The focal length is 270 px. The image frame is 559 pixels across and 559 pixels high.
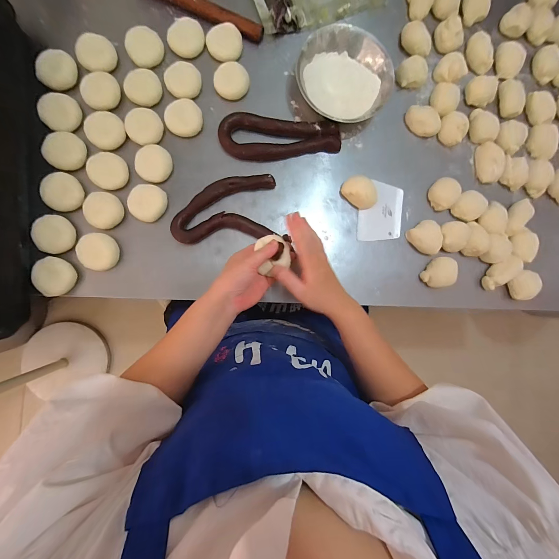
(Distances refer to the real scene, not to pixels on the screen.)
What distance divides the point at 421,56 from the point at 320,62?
0.214 m

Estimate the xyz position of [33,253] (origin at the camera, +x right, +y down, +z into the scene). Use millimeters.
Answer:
(-464, -49, 501)

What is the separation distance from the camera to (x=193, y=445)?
210 mm

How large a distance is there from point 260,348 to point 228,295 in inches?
3.73

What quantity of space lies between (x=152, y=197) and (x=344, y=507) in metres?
0.520

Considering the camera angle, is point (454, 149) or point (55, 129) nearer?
point (55, 129)

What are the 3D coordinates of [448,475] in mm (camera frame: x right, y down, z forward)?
(131, 152, 206)

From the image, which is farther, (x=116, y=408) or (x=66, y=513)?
(x=116, y=408)

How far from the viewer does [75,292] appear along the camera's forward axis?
1.648 ft

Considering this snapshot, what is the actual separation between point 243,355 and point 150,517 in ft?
0.765

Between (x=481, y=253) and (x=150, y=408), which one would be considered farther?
(x=481, y=253)

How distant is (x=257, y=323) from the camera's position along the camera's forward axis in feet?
1.696

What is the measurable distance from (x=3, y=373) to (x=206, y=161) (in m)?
1.448

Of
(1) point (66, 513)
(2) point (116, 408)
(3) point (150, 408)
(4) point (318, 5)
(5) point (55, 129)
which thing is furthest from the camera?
(4) point (318, 5)

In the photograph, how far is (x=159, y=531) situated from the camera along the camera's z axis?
15.5 centimetres

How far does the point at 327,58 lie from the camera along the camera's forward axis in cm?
54.7

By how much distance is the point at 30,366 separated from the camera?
1163 millimetres

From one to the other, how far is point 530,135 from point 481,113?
14.5cm

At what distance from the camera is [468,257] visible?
570 millimetres

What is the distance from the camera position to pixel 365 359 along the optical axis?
396 mm

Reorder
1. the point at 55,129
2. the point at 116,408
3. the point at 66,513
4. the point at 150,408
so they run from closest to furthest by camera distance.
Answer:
the point at 66,513 → the point at 116,408 → the point at 150,408 → the point at 55,129

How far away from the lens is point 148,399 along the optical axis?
0.949 ft

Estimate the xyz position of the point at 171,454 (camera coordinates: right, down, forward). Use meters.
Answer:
(-0.085, 0.139, 0.210)
